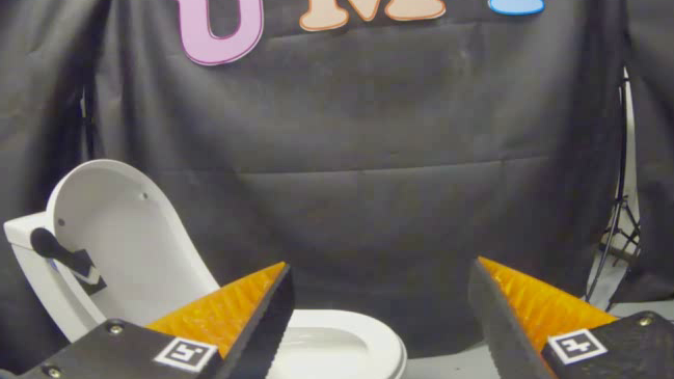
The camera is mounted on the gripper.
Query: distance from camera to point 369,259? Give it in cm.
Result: Maybe 85.9 cm.
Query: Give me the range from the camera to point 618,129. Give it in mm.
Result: It's 708 mm away.
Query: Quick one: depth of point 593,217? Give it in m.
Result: Depth: 0.798 m.
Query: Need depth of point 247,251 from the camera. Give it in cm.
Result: Roughly 92.2 cm from the viewpoint.
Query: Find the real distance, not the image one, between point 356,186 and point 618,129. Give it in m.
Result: Around 0.768 m, point to point.
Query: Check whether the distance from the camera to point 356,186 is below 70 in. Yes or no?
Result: yes
